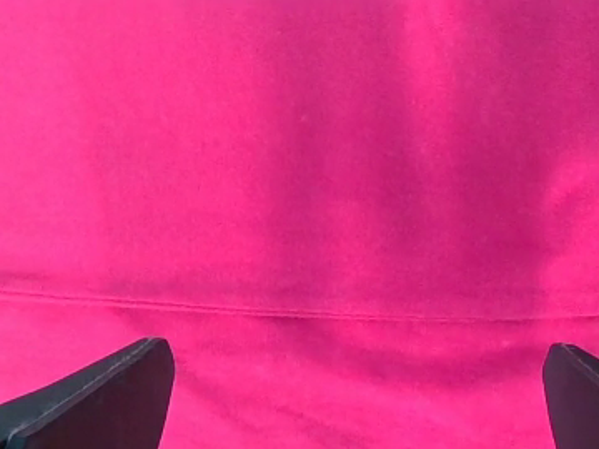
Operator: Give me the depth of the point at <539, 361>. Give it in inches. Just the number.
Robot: 8.2
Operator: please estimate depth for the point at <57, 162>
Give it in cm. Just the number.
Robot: 25.4
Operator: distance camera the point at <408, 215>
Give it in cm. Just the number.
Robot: 21.6
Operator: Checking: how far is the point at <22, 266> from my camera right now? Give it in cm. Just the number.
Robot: 26.1
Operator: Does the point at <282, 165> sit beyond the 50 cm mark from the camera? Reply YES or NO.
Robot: NO
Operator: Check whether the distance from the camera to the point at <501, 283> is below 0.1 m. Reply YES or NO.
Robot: NO
